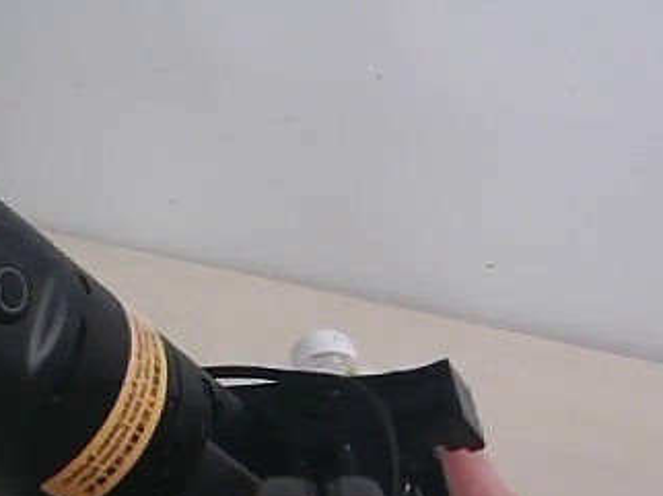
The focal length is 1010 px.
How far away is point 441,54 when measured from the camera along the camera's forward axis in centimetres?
67.7

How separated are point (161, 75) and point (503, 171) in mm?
260

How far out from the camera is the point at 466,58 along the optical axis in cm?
67.3

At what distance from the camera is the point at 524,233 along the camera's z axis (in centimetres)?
71.4

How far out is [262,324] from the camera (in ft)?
2.347

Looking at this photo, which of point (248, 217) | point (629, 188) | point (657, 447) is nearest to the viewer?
point (657, 447)

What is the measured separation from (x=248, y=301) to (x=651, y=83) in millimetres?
316

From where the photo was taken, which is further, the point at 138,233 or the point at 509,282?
the point at 138,233

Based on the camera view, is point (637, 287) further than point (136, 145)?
No

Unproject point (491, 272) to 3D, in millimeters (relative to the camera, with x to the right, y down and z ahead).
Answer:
(115, 18, 736)

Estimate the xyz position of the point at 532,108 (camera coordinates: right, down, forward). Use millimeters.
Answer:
(132, -92, 673)

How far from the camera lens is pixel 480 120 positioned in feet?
2.259

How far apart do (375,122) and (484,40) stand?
0.317 feet

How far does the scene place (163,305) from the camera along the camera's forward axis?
0.730 m

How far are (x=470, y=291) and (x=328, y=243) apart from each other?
113mm

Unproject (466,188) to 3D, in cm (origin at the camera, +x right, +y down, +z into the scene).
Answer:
(9.4, -4.2, 71.4)

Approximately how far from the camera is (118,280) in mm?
763

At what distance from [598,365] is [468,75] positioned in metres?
0.216

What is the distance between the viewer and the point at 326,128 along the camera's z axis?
728 mm

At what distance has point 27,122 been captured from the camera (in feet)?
2.651

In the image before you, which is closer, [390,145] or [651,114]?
[651,114]

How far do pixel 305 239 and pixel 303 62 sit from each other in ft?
0.454

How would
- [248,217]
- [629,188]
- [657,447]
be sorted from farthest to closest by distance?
[248,217] → [629,188] → [657,447]
